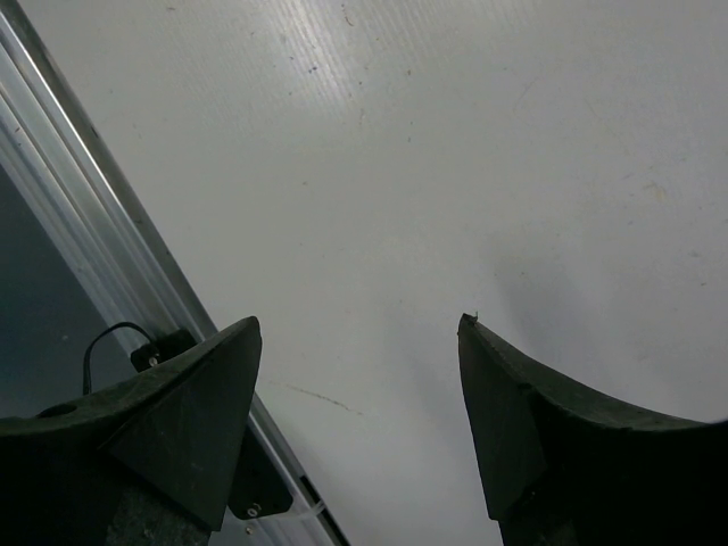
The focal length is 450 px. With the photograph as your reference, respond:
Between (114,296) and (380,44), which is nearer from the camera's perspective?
(380,44)

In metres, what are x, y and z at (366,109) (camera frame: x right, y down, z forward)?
(-0.004, -0.105, 0.289)

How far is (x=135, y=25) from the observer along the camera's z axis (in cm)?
30.9

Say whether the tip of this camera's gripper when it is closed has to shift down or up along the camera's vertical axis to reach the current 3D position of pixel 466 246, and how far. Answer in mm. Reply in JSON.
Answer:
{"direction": "up", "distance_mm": 35}

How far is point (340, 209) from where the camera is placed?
31.7 cm

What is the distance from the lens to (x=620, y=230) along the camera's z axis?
274 millimetres

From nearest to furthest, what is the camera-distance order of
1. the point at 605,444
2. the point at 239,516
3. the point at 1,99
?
the point at 605,444 → the point at 1,99 → the point at 239,516

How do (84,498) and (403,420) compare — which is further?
(403,420)

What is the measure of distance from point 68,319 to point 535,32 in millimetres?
454

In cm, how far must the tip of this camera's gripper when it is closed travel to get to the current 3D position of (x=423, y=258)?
17.1

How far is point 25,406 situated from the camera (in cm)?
48.7

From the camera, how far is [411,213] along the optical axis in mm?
305

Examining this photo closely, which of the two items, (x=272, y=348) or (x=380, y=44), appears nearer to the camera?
(x=380, y=44)

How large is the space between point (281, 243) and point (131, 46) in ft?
0.576

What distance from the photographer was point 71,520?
0.203ft

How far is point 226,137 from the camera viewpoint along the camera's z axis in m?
0.320

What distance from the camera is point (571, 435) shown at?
62 mm

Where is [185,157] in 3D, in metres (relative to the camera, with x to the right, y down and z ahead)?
(-0.141, -0.085, 0.334)

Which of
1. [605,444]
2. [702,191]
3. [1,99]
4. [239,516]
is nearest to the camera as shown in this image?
[605,444]

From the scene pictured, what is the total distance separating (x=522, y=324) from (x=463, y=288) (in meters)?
0.048

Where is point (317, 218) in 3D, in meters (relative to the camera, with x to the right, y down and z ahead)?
(-0.040, -0.038, 0.324)

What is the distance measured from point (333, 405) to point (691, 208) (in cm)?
29.3

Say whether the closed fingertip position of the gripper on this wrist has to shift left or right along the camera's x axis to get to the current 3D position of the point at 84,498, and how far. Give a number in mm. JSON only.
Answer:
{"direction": "left", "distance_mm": 35}

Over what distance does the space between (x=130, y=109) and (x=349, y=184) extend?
17.9 centimetres

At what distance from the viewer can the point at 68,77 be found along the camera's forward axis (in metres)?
0.336

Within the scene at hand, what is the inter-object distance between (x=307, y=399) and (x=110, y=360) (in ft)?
0.659

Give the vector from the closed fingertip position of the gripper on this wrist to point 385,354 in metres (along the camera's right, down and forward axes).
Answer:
(0.015, 0.046, 0.199)
